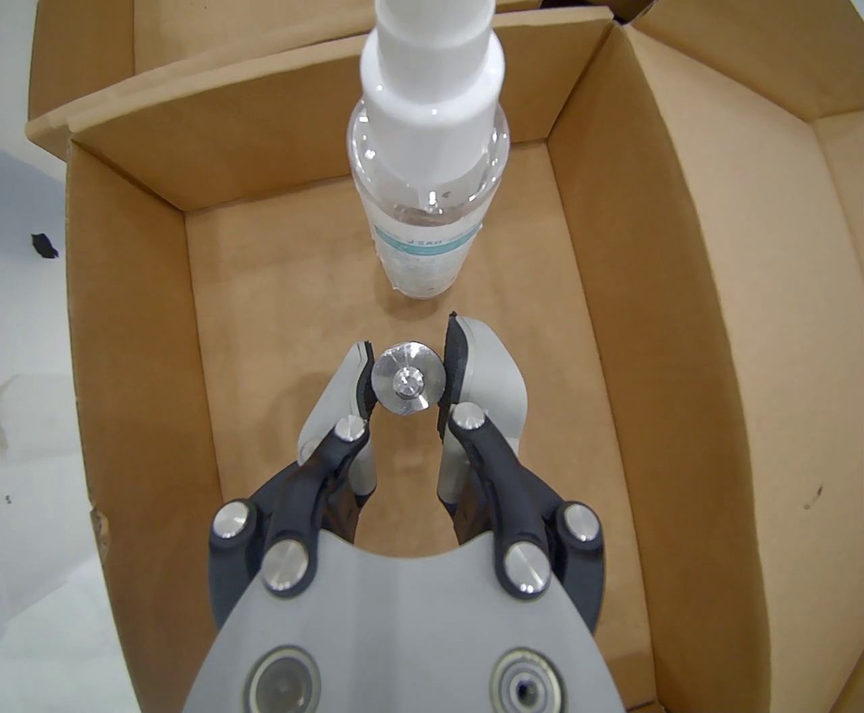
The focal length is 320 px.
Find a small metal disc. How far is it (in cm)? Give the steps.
Position in the image: (409, 377)
Endpoints: (398, 344), (419, 411)
Apparent size = √((419 - 398)² + (411 - 344)²) = 70 px
Real size ≈ 2.3 cm
Depth = focal length × real size / apparent size = 320 × 2.3 / 70 = 10.5 cm
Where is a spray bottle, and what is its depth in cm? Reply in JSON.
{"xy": [427, 129], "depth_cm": 5.7}
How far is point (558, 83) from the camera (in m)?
0.134
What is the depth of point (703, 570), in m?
0.119
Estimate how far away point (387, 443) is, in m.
0.164
